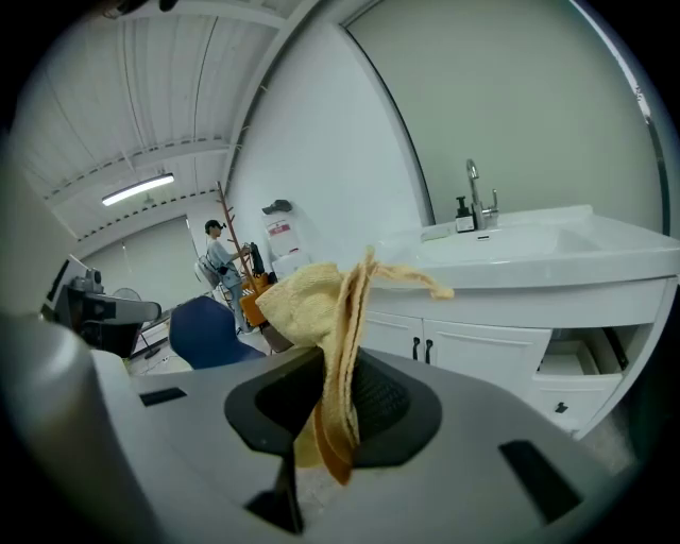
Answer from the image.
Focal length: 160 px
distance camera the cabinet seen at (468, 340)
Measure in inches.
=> 11.7 inches.
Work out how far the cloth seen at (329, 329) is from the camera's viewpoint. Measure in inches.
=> 3.8 inches.
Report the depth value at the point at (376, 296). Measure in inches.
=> 17.6 inches.
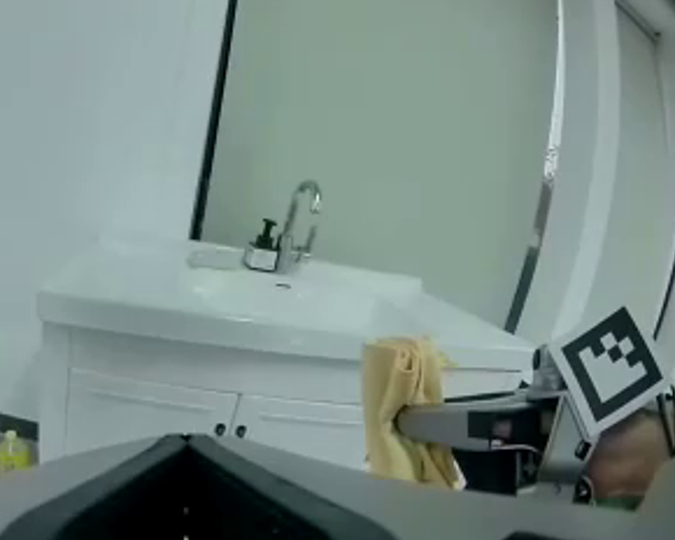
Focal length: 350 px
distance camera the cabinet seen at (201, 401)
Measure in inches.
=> 21.2 inches.
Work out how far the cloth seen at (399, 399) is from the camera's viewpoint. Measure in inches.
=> 11.3 inches.
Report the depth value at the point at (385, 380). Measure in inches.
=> 11.6 inches.
